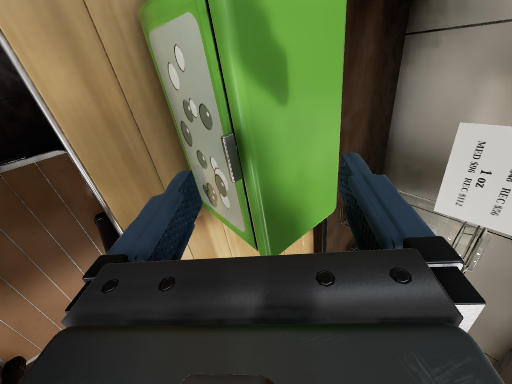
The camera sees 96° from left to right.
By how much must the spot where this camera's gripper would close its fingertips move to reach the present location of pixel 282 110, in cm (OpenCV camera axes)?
(1.4, -5.5, 2.2)

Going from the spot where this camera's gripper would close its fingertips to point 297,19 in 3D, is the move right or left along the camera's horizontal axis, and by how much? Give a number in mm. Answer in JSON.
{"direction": "right", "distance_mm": 22}

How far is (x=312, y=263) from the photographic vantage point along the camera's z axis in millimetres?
63

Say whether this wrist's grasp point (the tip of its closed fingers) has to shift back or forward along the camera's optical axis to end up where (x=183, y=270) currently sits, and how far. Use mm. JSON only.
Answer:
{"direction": "back", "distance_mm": 86}

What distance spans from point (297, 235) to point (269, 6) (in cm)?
19.8

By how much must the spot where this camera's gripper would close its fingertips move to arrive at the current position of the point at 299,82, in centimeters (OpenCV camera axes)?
(2.7, -7.7, 2.3)

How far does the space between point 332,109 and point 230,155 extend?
111 mm

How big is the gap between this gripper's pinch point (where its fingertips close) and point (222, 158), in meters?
0.069

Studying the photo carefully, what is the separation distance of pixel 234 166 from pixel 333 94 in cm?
11.4

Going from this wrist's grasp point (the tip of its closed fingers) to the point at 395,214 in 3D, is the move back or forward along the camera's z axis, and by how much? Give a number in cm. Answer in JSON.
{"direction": "back", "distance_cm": 6.6}

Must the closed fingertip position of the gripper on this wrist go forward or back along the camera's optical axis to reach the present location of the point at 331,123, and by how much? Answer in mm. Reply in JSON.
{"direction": "forward", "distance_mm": 68}

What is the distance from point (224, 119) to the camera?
176 mm

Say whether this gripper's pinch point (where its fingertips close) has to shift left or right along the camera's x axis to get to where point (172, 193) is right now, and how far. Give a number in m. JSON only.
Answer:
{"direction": "left", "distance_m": 0.053}

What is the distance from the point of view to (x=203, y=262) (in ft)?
0.226

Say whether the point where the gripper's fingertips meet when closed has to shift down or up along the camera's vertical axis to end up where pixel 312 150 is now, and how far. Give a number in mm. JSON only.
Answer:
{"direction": "up", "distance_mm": 32}

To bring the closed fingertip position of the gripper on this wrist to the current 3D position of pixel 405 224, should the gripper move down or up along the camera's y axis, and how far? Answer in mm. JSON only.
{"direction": "down", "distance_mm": 19}

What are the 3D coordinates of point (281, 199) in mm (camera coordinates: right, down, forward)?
(23, 7, 211)

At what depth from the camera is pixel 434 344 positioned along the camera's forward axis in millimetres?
43

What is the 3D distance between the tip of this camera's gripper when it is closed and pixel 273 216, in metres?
0.067

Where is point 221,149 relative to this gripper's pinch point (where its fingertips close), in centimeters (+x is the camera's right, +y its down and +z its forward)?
(-3.7, -3.0, 4.8)
